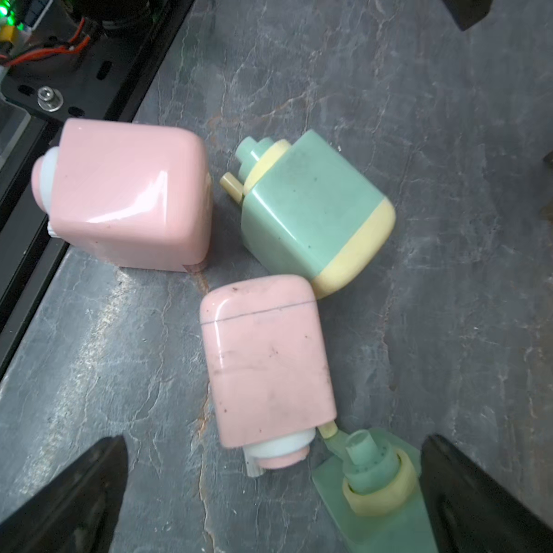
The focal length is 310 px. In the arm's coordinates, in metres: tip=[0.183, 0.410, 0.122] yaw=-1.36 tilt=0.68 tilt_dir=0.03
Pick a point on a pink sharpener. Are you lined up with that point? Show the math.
Pink sharpener: at (265, 364)
Where the gripper would land if it went straight down: (262, 424)
Gap right in the picture ≈ 0.002 m
Gap up in the picture ≈ 0.022 m
Picture right, in the arm's axes = (cos(yaw), sin(yaw)) = (cos(-1.36), sin(-1.36)) = (0.209, -0.978)
Picture up, in the arm's axes = (-sin(yaw), cos(yaw)) = (0.978, 0.209)
Move = gap right * picture right + gap up * picture up = 0.002 * (0.209, -0.978) + 0.022 * (0.978, 0.209) = (0.022, 0.003) m
Goal = tip + move = (0.183, 0.410) + (0.022, 0.003) = (0.205, 0.413) m
Distance to move = sqrt(0.022^2 + 0.003^2) = 0.022 m
Lined up (within 0.02 m)? 0.022 >= 0.02, so no
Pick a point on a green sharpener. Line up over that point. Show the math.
Green sharpener: at (370, 479)
Where the gripper would land if it went straight down: (262, 424)
Gap right in the picture ≈ 0.051 m
Gap up in the picture ≈ -0.025 m
Picture right, in the arm's axes = (cos(yaw), sin(yaw)) = (cos(-1.36), sin(-1.36)) = (0.209, -0.978)
Picture up, in the arm's axes = (-sin(yaw), cos(yaw)) = (0.978, 0.209)
Move = gap right * picture right + gap up * picture up = 0.051 * (0.209, -0.978) + (-0.025) * (0.978, 0.209) = (-0.014, -0.055) m
Goal = tip + move = (0.183, 0.410) + (-0.014, -0.055) = (0.169, 0.355) m
Distance to move = sqrt((-0.014)^2 + (-0.055)^2) = 0.057 m
Lined up to begin with (within 0.02 m)? 0.057 >= 0.02, so no
